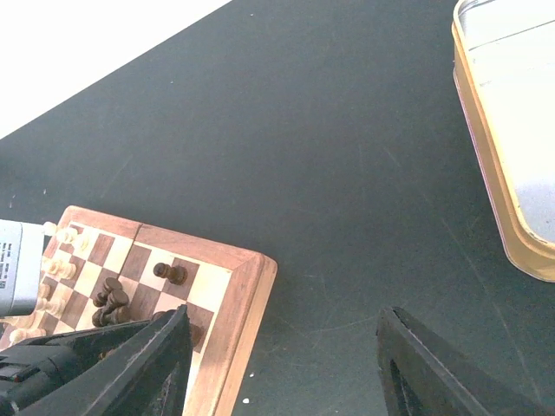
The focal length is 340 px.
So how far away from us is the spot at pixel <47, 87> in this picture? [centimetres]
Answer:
Depth: 60.2 centimetres.
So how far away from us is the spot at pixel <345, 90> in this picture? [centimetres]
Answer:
Depth: 30.8 centimetres.
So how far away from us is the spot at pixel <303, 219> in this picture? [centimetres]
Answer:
Depth: 27.6 centimetres.
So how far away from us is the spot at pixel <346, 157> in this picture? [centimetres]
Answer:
Depth: 28.1 centimetres.
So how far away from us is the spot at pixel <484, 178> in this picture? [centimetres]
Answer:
Depth: 22.4 centimetres.
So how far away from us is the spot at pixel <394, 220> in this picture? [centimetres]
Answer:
Depth: 24.3 centimetres.
